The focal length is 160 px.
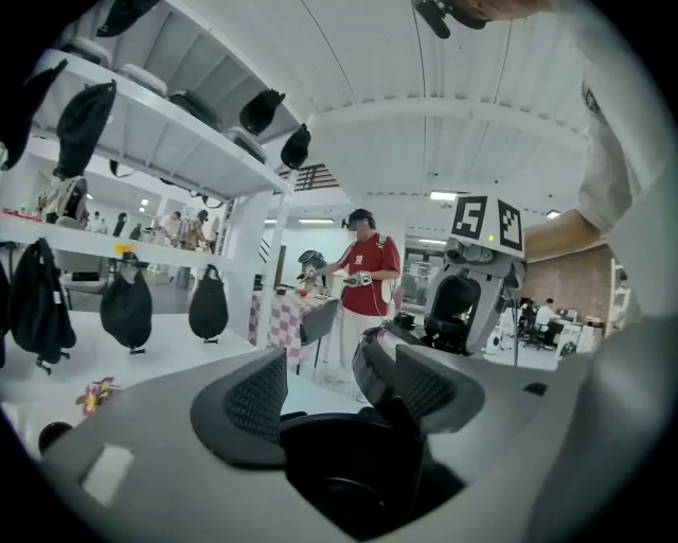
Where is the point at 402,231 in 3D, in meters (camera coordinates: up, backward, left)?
(1.052, -4.207, -1.667)

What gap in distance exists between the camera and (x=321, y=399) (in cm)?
41.4

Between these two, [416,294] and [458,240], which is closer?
[458,240]

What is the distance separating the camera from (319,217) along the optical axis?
15.284ft

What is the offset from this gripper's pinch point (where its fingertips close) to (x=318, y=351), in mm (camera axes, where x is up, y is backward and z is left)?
(-836, -1511, 260)

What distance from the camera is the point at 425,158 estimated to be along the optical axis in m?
1.92

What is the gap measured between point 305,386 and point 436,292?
1.658 feet

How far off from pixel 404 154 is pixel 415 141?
0.31 metres

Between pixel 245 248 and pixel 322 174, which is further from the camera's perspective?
pixel 322 174

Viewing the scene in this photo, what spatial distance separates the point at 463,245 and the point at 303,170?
16.856 feet

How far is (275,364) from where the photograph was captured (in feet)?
0.25

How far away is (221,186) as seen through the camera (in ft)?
2.48

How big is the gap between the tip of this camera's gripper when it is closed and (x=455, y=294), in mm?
197

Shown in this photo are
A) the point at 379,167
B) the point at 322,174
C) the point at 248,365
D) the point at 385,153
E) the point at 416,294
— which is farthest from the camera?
the point at 416,294

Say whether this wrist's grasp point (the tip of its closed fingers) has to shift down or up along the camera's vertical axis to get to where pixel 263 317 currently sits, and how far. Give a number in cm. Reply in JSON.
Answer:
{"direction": "down", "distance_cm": 18.5}

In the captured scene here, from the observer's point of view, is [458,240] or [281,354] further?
[458,240]

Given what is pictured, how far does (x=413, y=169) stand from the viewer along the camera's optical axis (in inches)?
88.15

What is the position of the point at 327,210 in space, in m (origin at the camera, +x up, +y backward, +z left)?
(1.716, -4.464, 0.396)

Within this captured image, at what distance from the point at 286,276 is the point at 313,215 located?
2.06 meters

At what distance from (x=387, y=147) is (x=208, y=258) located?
2.52m

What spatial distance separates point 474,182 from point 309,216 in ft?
13.76

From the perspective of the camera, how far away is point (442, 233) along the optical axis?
14.126ft

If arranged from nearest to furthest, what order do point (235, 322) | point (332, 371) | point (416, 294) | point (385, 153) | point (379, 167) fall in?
point (235, 322) → point (332, 371) → point (385, 153) → point (379, 167) → point (416, 294)

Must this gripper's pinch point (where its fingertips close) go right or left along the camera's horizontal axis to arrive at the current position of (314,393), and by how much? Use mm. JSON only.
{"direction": "left", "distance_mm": 96}

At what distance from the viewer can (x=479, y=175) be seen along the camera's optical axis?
71.80 inches

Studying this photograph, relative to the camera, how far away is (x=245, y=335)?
1117mm

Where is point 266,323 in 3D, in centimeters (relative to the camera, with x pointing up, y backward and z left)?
(-27.6, -74.9, 38.2)
